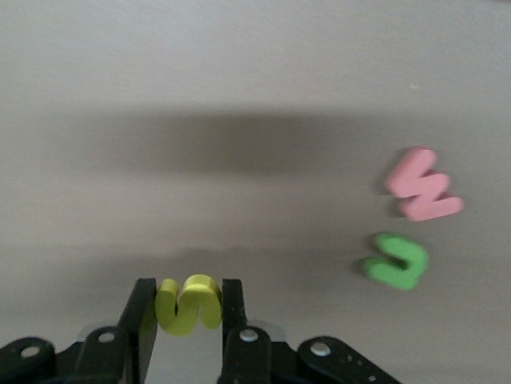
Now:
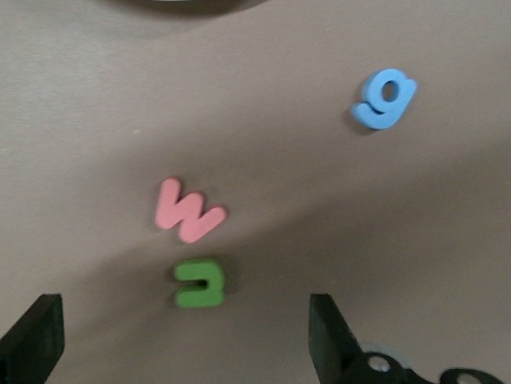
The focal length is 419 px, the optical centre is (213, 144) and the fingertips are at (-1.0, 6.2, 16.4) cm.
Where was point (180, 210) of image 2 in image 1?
[421, 185]
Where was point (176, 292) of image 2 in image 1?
[372, 260]
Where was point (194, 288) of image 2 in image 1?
[392, 264]
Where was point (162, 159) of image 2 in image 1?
[431, 126]
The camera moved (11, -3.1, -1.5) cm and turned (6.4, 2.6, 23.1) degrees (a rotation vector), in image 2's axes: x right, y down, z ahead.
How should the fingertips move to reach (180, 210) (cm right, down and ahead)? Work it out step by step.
In image 1: (421, 185)
Lens distortion: small
Without the rotation = (421, 185) rotated by (-6.4, -2.6, -23.1) degrees = (408, 150)
Parallax in x = 408 − 180 = 228 px
Pixels from centre = 408 − 213 = 195 px
Depth = (focal length × move right − pixels from centre × move ahead) ÷ parallax = (419 × 11 − 195 × (-1.5)) ÷ 228 = (4609 − (-292.5)) ÷ 228 = 4901.5 ÷ 228 = 21.5 cm
Right of the camera = (x − centre x) × depth ÷ focal length = (180 − 213) × 21.5 ÷ 419 = -1.7 cm
Down from the camera = (y − centre y) × depth ÷ focal length = (210 − 144) × 21.5 ÷ 419 = 3.4 cm
From the fingertips = (right, down, depth) − fingertips = (-1.7, 3.4, 21.5) − (-1.0, 6.2, 16.4) = (-0.7, -2.8, 5.1) cm
Between the fingers? no
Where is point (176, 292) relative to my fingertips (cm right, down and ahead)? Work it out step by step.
In image 1: (372, 260)
Lens distortion: small
Without the rotation = (372, 260) rotated by (-6.4, -2.6, -23.1) degrees = (397, 238)
Parallax in x = 397 − 176 = 221 px
Pixels from centre = 397 − 213 = 184 px
Depth = (focal length × move right − pixels from centre × move ahead) ÷ parallax = (419 × 11 − 184 × (-1.5)) ÷ 221 = (4609 − (-276)) ÷ 221 = 4885 ÷ 221 = 22.1 cm
Right of the camera = (x − centre x) × depth ÷ focal length = (176 − 213) × 22.1 ÷ 419 = -2.0 cm
Down from the camera = (y − centre y) × depth ÷ focal length = (292 − 144) × 22.1 ÷ 419 = 7.8 cm
From the fingertips = (right, down, depth) − fingertips = (-2.0, 7.8, 22.1) − (-1.0, 6.2, 16.4) = (-1.0, 1.6, 5.7) cm
Between the fingers? no
